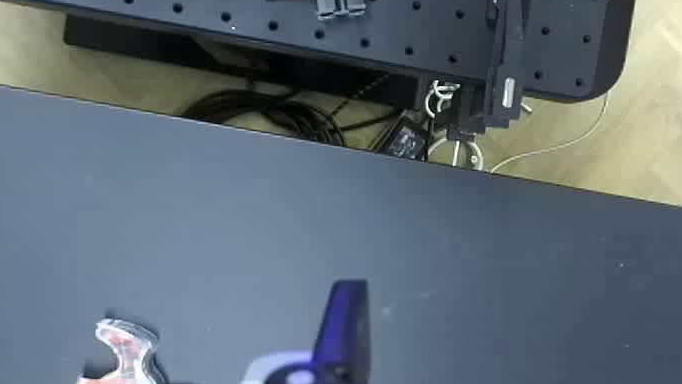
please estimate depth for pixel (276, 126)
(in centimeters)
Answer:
Estimated at 129.2 centimeters.
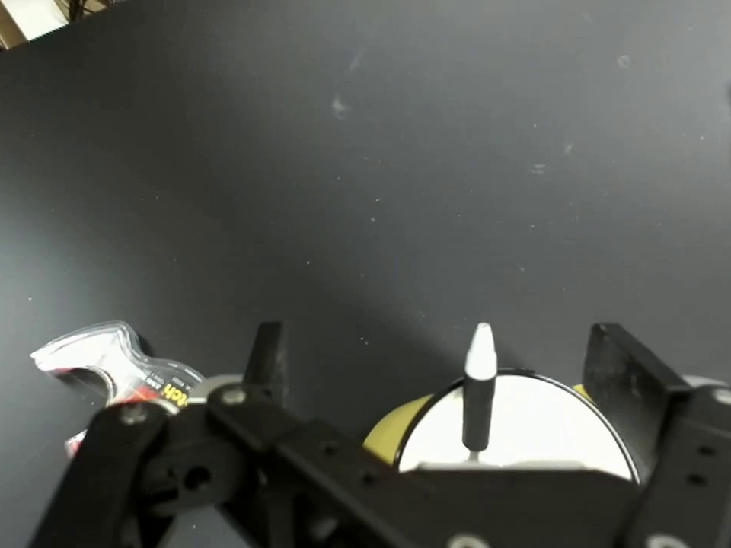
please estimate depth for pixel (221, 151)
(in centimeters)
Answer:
Estimated at 30.1 centimeters.
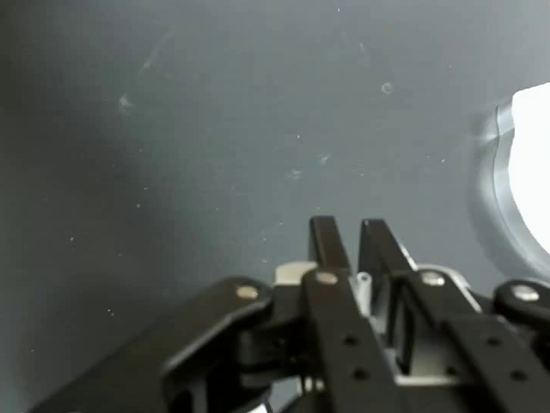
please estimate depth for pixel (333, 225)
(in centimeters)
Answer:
Estimated at 16.4 centimeters.
